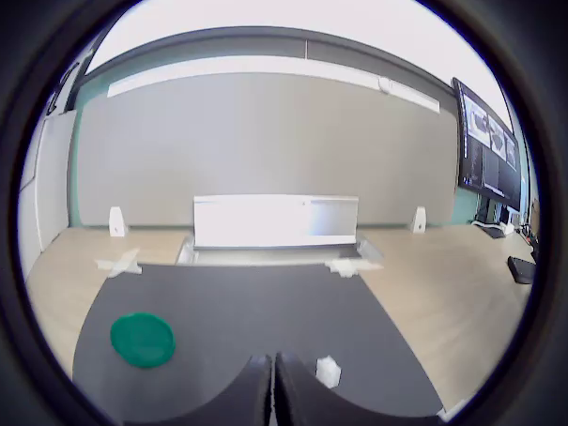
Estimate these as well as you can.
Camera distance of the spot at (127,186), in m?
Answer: About 0.434 m.
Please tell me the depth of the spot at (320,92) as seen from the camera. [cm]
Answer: About 43.3 cm.
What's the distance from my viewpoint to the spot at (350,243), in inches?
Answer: About 20.5 in.
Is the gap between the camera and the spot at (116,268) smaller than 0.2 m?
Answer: No.
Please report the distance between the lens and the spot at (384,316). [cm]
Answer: About 27.9 cm.
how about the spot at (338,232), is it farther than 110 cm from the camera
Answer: No.
